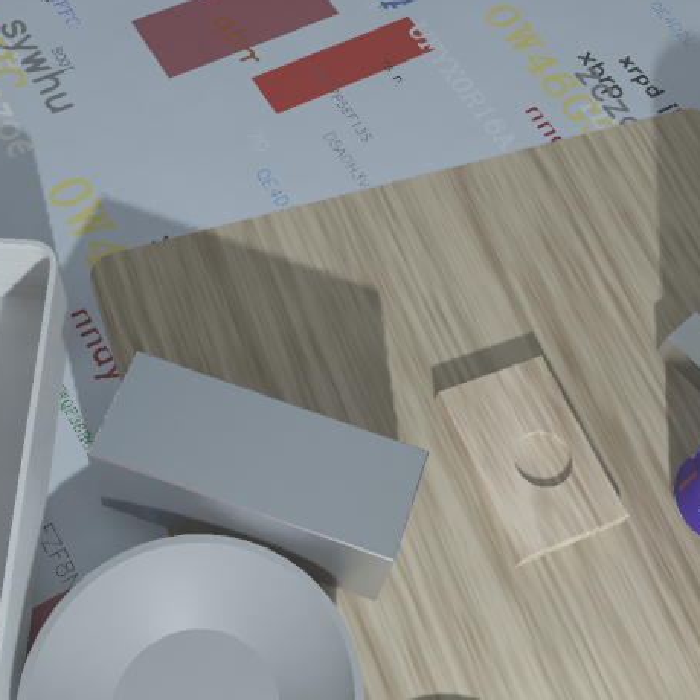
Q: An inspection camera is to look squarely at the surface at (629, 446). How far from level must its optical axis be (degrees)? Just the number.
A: 90
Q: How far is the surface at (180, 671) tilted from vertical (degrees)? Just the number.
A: 90
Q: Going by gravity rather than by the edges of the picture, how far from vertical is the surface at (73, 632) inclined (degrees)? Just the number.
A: 38
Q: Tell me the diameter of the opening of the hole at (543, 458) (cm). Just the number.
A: 3.1
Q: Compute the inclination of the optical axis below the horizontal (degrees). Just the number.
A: 62
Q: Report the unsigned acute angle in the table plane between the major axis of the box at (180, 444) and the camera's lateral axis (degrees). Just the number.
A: 18
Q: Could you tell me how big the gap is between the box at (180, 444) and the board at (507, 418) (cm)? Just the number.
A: 3.7
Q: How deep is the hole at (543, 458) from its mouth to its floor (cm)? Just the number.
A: 0.4
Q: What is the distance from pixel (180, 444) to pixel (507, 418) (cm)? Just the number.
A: 17.7
